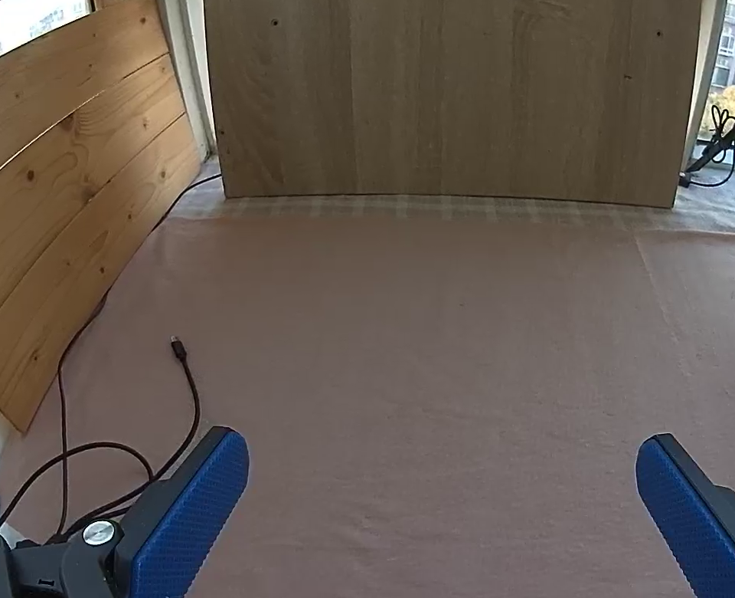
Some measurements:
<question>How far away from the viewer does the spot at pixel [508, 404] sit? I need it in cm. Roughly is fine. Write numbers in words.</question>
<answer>thirty-six centimetres</answer>
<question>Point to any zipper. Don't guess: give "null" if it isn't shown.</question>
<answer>null</answer>
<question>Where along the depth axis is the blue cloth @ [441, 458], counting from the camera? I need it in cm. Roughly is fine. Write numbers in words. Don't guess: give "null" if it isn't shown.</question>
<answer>null</answer>
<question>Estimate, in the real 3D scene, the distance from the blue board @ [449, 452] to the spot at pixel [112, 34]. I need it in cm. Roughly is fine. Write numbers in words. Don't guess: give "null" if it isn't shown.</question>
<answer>null</answer>
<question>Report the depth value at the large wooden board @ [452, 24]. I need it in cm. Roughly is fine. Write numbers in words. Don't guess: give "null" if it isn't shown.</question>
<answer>forty-six centimetres</answer>
